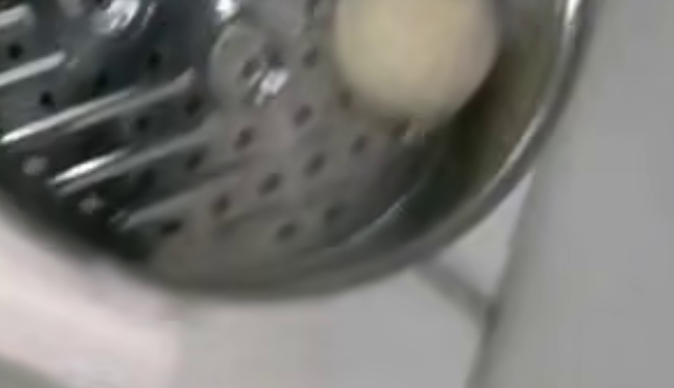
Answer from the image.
From the camera's viewpoint, the closer of the surface at (188, 35) and the surface at (631, 100) is the surface at (188, 35).
The straight-line distance between the surface at (631, 100) and the surface at (56, 195) is 418 millimetres.
From the viewpoint of this photo, the surface at (178, 33) is 338 millimetres away.
As far as I can tell, the surface at (86, 294) is 425 millimetres from the camera.
Given the surface at (622, 176) and the surface at (56, 195), the farther one from the lens is the surface at (622, 176).
The z-distance from the camera to the surface at (414, 21) is 338 millimetres.
The segment joining the surface at (86, 294) and the surface at (414, 21) has a length of 238 millimetres.
